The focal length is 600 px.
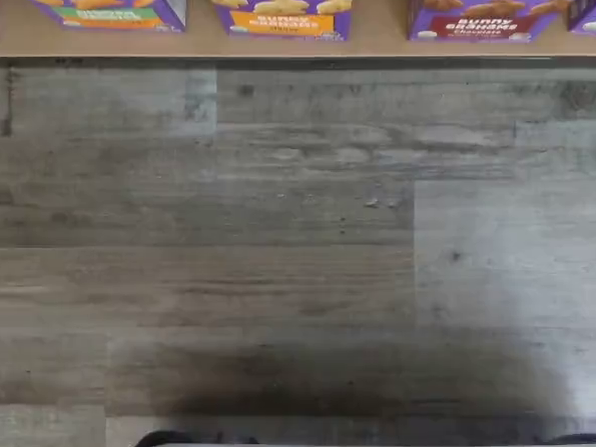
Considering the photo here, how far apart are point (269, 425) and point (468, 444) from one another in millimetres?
246

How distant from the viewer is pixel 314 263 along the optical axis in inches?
29.82

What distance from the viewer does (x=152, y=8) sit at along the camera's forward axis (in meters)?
0.623

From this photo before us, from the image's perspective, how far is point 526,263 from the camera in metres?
0.745

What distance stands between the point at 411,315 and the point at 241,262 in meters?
0.222

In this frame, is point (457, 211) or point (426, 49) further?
point (457, 211)

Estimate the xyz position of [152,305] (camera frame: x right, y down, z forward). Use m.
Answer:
(-0.183, 0.104, 0.765)

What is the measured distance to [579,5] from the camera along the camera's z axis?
65.0 cm

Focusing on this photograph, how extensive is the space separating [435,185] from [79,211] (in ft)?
1.476

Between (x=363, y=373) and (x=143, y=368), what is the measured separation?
0.904 feet

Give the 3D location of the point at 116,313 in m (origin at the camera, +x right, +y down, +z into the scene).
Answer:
(-0.229, 0.114, 0.767)

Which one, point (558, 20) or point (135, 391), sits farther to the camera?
point (135, 391)

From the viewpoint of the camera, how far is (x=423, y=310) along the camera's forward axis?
0.750 m

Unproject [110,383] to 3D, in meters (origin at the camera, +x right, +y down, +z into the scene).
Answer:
(-0.235, 0.201, 0.765)

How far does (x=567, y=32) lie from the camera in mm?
683

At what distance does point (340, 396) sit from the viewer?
2.465ft

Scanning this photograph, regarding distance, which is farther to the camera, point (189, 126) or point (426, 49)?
point (189, 126)

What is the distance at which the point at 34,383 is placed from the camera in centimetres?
76.9

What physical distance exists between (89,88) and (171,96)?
10.5cm

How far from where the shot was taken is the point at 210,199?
0.766 metres

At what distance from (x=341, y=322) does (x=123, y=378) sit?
0.926 feet
